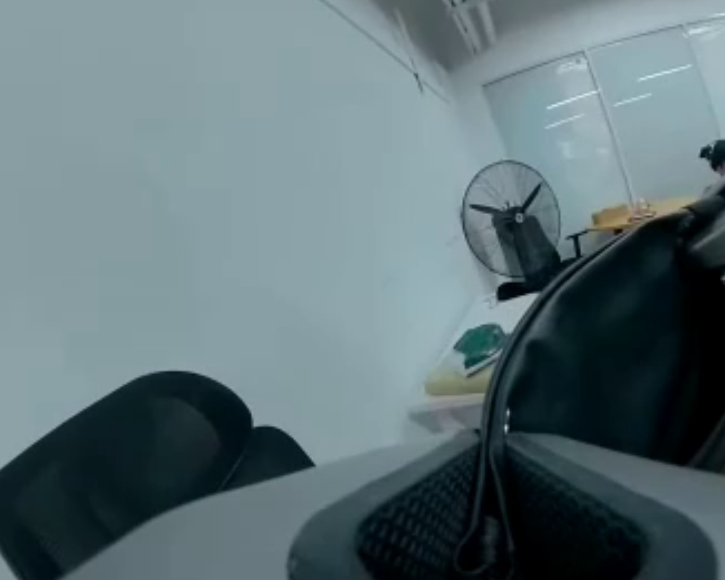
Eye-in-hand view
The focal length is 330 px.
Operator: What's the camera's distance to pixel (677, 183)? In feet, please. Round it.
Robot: around 7 feet
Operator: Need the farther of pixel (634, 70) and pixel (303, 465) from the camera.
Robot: pixel (634, 70)
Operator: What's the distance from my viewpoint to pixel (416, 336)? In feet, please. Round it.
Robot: around 4 feet
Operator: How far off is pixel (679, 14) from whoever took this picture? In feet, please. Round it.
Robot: around 5 feet
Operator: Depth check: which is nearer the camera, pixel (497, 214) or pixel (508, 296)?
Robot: pixel (508, 296)
